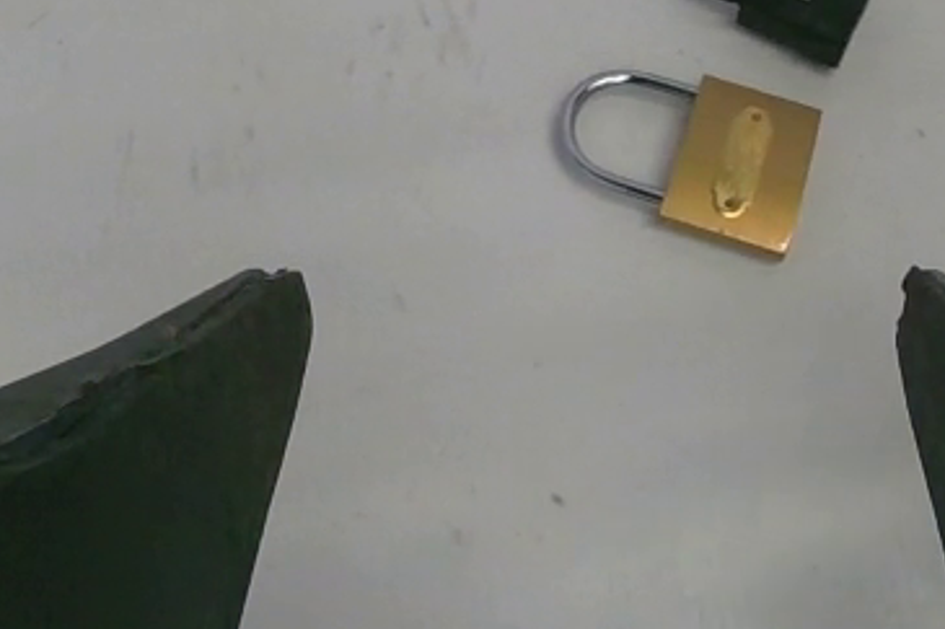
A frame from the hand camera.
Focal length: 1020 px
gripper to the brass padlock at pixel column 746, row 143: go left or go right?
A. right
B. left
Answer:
A
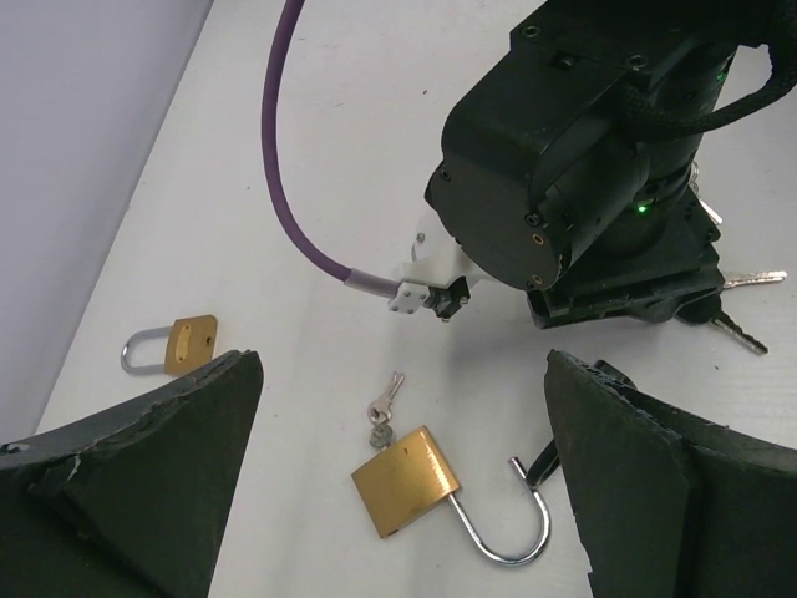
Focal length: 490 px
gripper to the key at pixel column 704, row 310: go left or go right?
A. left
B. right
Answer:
B
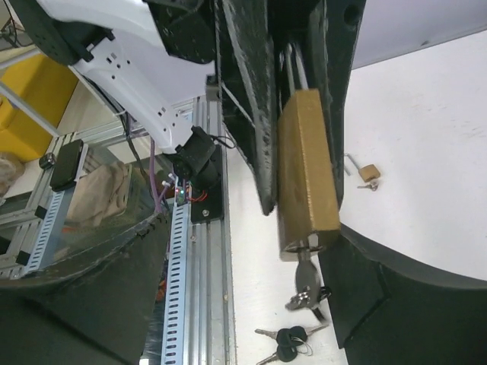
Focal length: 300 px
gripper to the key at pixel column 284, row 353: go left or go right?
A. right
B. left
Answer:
A
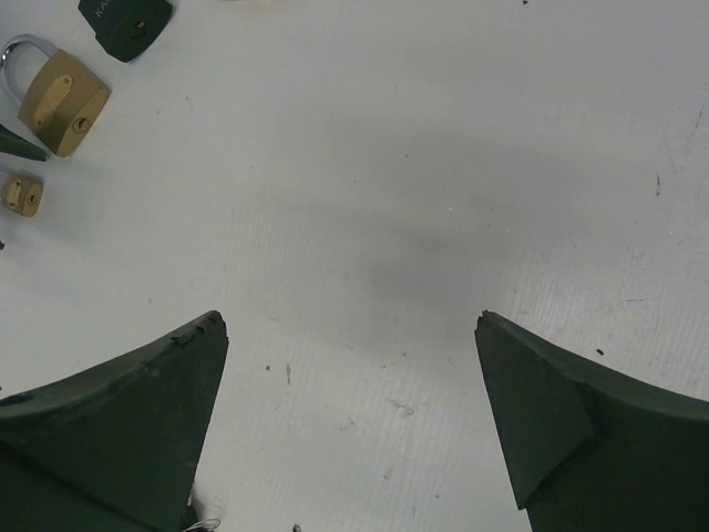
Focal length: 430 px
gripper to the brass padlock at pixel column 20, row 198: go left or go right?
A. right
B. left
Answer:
B
